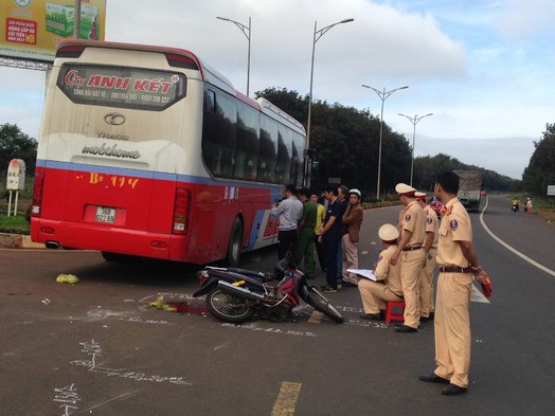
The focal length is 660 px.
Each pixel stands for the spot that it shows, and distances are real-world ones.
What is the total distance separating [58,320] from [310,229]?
16.9 ft

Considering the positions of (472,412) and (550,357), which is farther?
(550,357)

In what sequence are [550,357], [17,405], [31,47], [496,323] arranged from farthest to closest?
1. [31,47]
2. [496,323]
3. [550,357]
4. [17,405]

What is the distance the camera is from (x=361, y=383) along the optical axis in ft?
18.8

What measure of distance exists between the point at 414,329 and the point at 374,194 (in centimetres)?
7266

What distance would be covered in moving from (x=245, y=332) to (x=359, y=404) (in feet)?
8.05

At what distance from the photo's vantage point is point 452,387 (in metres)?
5.59

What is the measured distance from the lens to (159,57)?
957 cm

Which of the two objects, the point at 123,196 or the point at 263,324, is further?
the point at 123,196

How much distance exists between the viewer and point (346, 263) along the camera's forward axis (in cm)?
1143

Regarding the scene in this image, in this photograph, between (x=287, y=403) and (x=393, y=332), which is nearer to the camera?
(x=287, y=403)

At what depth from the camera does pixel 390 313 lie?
27.4 ft

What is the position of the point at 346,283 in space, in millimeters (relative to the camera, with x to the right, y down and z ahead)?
(1186, 1289, 11466)

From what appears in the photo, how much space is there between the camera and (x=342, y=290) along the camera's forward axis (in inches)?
427

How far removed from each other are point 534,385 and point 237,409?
2787 millimetres

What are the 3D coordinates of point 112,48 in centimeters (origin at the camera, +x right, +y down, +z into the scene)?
(-242, -235, 966)

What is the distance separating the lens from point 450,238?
18.5 feet

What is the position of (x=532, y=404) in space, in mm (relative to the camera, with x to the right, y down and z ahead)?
(2040, 1580, 5432)

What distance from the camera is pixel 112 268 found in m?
12.0

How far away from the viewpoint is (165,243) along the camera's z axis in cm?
941

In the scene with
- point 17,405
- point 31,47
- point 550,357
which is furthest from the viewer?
point 31,47

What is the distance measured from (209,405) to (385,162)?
7540cm

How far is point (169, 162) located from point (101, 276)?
267cm
